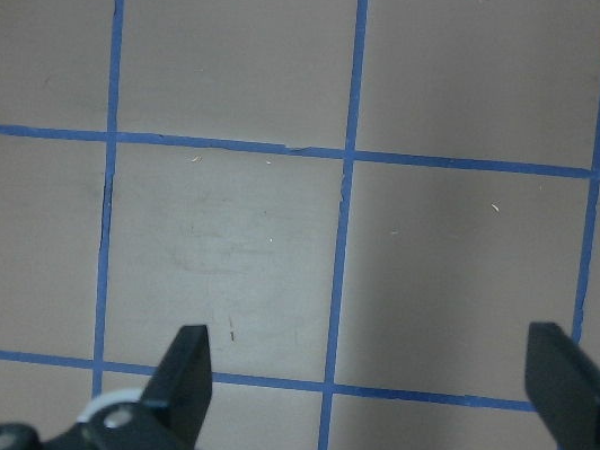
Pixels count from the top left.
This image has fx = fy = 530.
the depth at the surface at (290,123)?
About 51.8 cm.
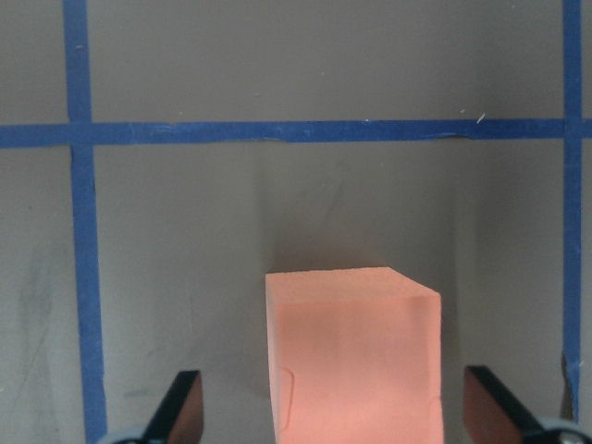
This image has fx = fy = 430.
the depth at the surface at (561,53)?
About 20.8 cm.
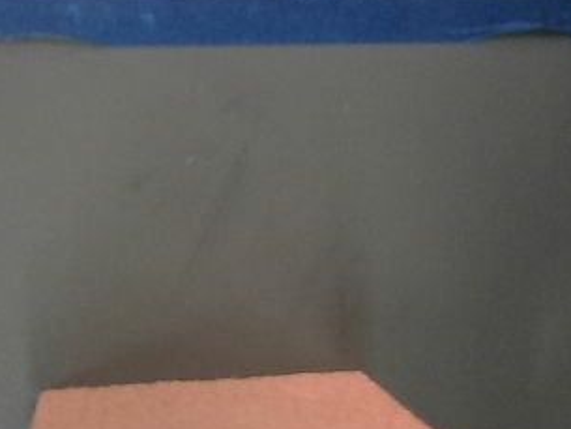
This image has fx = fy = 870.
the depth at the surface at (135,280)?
About 15.5 cm.
